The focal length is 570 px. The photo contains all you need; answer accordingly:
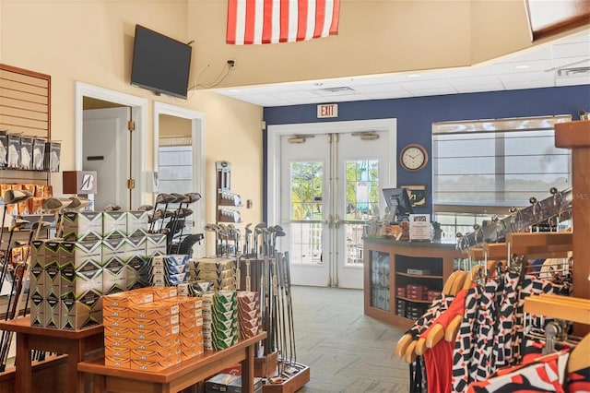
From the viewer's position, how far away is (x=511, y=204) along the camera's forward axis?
805 centimetres

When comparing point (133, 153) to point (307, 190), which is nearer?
point (133, 153)

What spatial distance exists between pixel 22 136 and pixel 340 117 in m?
5.24

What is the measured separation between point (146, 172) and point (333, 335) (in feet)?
9.23

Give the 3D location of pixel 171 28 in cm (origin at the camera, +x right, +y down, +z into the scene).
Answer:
(-153, -207, 705)

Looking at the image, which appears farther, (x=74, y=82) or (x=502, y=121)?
(x=502, y=121)

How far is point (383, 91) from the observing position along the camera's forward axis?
817 cm

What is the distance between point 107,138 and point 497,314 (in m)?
5.90

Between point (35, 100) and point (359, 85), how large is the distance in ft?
13.5

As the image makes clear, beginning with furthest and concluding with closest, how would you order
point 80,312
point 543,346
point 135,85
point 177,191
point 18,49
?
1. point 177,191
2. point 135,85
3. point 18,49
4. point 80,312
5. point 543,346

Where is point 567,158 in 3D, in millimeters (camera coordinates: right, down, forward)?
(3667, -515, 7707)

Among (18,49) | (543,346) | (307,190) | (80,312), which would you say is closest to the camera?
(543,346)

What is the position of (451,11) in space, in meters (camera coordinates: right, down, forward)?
(1.67, -1.97, 6.12)

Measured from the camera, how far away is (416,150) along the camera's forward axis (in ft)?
28.1

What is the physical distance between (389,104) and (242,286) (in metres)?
5.37

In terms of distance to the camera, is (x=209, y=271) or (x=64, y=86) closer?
(x=209, y=271)

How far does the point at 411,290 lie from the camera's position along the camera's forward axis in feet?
20.8

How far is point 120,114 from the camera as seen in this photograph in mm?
6621

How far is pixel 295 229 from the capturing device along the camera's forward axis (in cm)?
959

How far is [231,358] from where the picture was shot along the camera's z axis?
2.85 m

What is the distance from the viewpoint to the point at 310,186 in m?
9.48

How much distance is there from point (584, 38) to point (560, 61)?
911 mm

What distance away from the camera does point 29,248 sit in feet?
9.11
